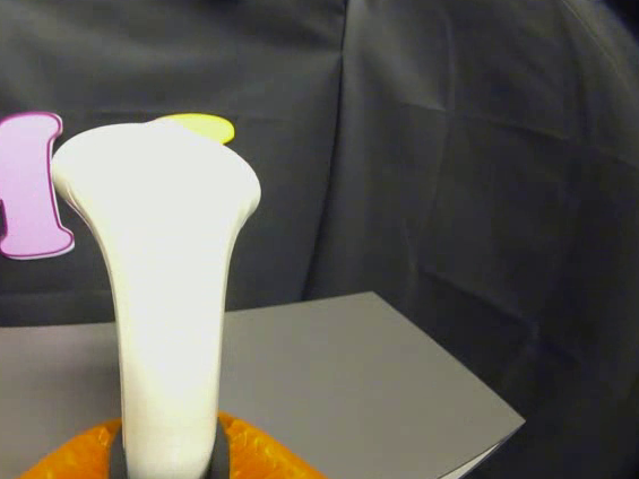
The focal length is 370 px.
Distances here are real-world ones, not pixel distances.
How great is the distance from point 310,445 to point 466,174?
0.635 meters

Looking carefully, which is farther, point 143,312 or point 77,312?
point 77,312

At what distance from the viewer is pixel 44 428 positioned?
0.628 feet

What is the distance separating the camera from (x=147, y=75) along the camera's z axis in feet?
1.885

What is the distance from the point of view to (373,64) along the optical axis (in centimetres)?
78.7

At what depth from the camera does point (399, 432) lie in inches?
10.66

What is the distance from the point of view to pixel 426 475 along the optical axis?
0.221m

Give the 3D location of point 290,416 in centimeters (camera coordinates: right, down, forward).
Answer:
(-1.3, 16.5, 27.6)

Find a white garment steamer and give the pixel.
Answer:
[165, 292]

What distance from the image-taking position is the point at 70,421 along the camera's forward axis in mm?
209

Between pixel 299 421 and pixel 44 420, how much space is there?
21.1 cm

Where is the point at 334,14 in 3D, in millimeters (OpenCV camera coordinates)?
(104, -623, 761)

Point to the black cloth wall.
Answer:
[493,155]

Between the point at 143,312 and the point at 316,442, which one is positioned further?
the point at 316,442

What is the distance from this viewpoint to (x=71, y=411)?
8.64 inches

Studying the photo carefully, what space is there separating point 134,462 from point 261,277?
31.39 inches

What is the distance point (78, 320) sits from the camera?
25.50 inches

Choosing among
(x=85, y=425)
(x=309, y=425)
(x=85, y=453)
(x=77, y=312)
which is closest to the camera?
(x=85, y=453)

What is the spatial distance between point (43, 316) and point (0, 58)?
2.045 ft
